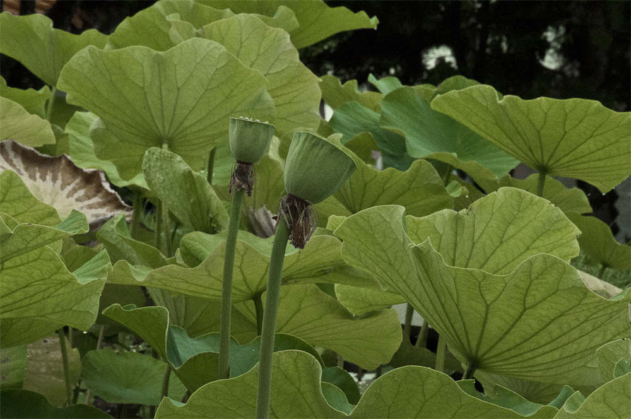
Which of point (191, 59) and the lotus seed pod located at (315, 167) is the camera farther from?
I'd go with point (191, 59).
Estimate the camera's range to point (463, 249).
Somewhere near 6 feet.
distance from point (463, 249) to the lotus seed pod located at (315, 167)?
That's roughly 2 feet.
How much distance separates the camera from the large green lotus leaf located at (247, 269)?
Estimated at 6 feet.
